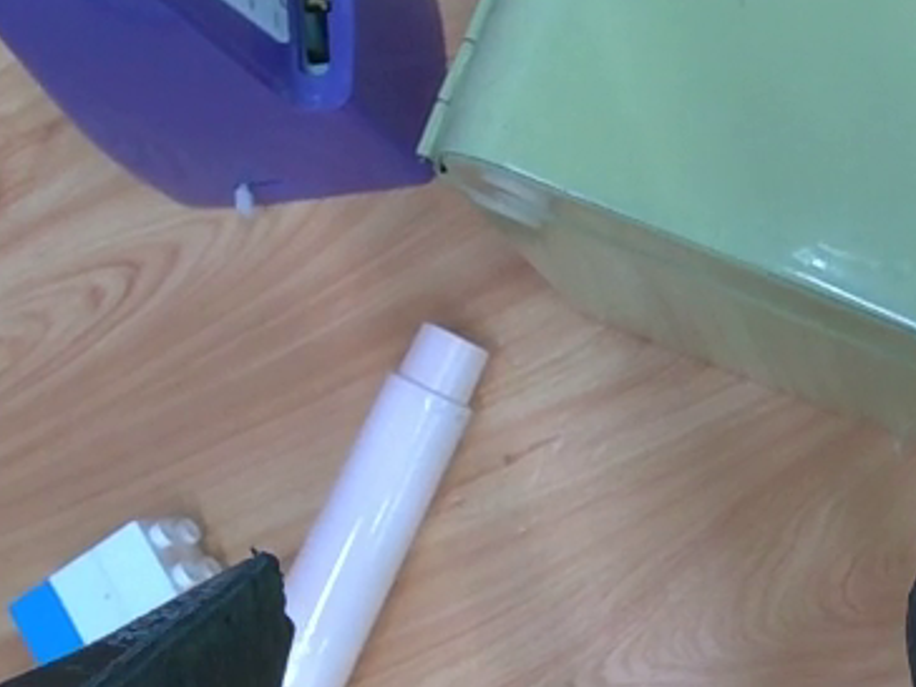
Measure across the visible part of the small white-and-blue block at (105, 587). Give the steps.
Physical span ≈ 6.9 cm
Endpoints: (21, 638), (200, 531)
Span in the image = sqrt((200 - 21)^2 + (638 - 531)^2) = 209 px
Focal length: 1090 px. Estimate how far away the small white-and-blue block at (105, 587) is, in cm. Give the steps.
Depth = focal length * physical span / span in the image = 1090 * 6.9 / 209 = 36.0 cm
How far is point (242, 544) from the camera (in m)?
0.396
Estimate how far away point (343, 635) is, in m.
0.363
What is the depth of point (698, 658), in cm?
37.1
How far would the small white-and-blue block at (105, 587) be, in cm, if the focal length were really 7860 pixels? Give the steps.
Depth = focal length * physical span / span in the image = 7860 * 6.9 / 209 = 259.5 cm
